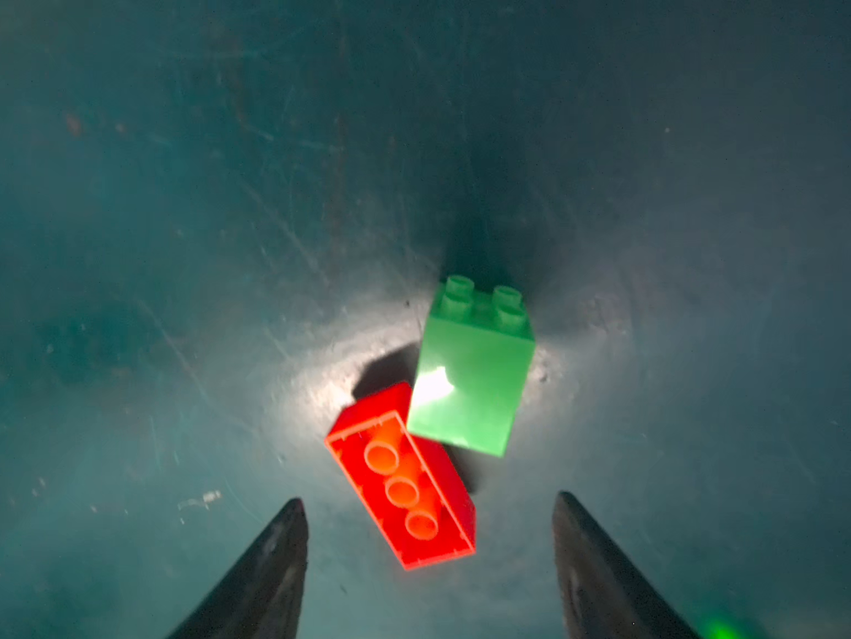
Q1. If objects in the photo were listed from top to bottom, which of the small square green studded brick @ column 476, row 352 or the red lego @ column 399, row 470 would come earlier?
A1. the small square green studded brick

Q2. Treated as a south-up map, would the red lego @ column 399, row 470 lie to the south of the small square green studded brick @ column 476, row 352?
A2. no

